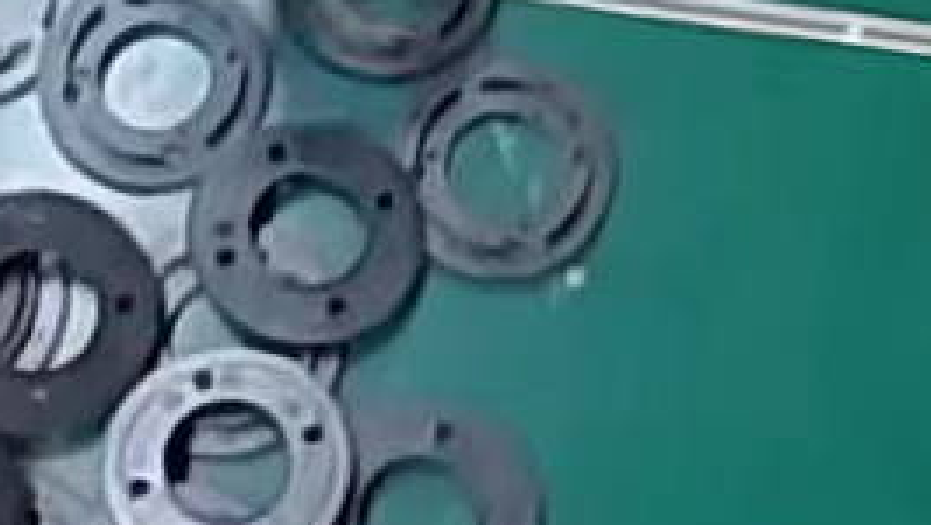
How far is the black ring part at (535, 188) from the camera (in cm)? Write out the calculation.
Edges: (511, 59), (511, 284)
Actual size ≈ 4.4 cm
Apparent size = 284 − 59 = 225 px
Focal length ≈ 2130 px
Distance from the camera = focal length × actual size ÷ apparent size = 2130 × 4.4 ÷ 225 = 41.7 cm
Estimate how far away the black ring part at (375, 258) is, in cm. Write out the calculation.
Edges: (188, 235), (424, 235)
Actual size ≈ 4.5 cm
Apparent size = 424 − 188 = 236 px
Distance from the camera = focal length × actual size ÷ apparent size = 2130 × 4.5 ÷ 236 = 40.6 cm
